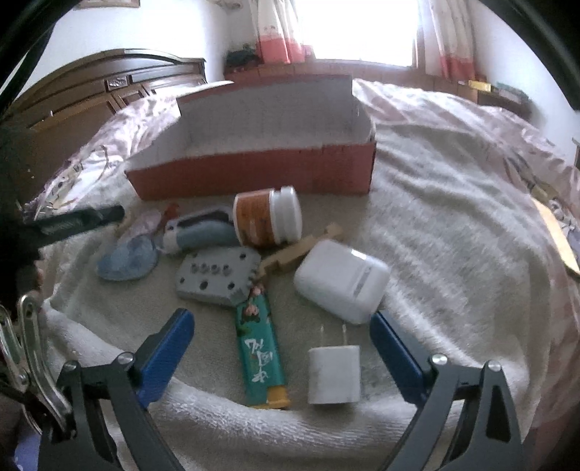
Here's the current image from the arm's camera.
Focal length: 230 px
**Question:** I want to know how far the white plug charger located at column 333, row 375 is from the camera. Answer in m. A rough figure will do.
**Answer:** Somewhere near 0.09 meters.

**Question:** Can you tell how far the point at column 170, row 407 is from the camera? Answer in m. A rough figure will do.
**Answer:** 0.07 meters or so.

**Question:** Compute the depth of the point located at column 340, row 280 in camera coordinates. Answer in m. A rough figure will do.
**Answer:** I'd say 0.12 meters.

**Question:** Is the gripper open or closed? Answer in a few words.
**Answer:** The gripper is open.

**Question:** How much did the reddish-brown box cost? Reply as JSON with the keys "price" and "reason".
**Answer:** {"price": null, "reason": "The price of the box can't be told from the photo."}

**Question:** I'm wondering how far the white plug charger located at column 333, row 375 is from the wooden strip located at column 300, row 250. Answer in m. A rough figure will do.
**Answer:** I'd say 0.09 meters.

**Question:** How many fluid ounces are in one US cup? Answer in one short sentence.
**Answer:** There are 8 US fluid ounces in one US cup.

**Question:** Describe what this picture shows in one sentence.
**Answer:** A gripper is held over a bed with grey bedding, where various small items lie in front of an open reddish-brown box with a pale inside.

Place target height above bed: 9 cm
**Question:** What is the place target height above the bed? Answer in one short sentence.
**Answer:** The place target height above the bed is 9 cm.

